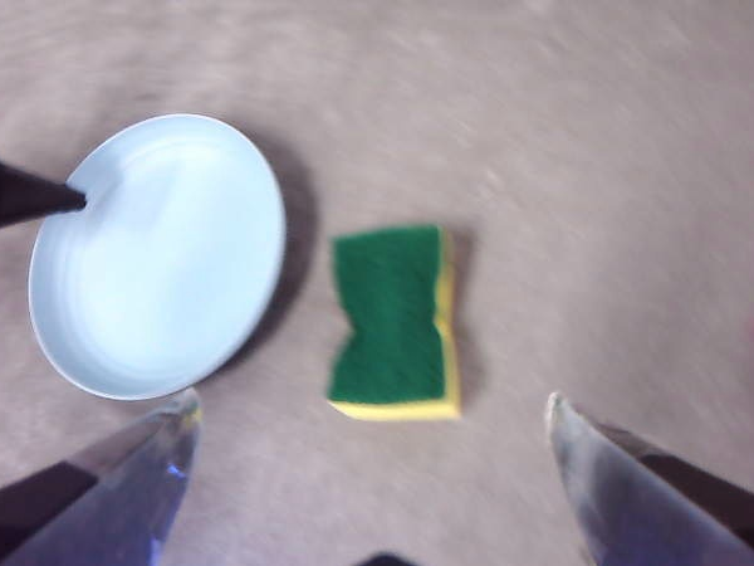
Quick check: fingertips to the plate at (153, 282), along the approach axis, how far?
[1] 7.2 cm
[2] 3.7 cm
[3] 13.9 cm
[4] 26.8 cm
4
Which way is the plate from the fingertips, left or right, and how far?
[1] right 15.8 cm
[2] left 15.8 cm
2
lateral delta fingertips to the sponge
Give it in cm.
Right 1.1 cm.
Project the fingertip-to-sponge vector onto the approach axis: how long is it?
[1] 27.0 cm
[2] 14.5 cm
2
